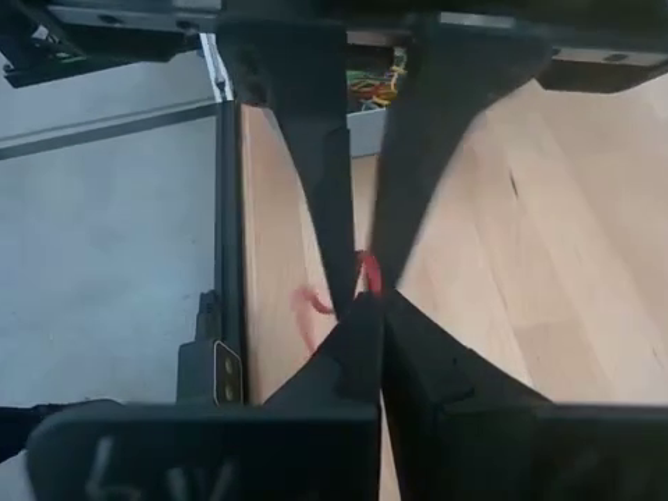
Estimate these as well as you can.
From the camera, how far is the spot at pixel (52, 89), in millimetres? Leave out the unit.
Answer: 1966
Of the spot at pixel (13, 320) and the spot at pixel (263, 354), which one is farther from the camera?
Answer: spot at pixel (13, 320)
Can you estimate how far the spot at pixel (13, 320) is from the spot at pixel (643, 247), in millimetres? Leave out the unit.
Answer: 1597
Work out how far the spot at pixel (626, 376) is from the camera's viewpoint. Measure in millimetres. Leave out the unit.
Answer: 296
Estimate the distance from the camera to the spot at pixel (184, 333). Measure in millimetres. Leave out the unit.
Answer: 1285
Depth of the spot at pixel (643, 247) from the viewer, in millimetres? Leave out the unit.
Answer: 343
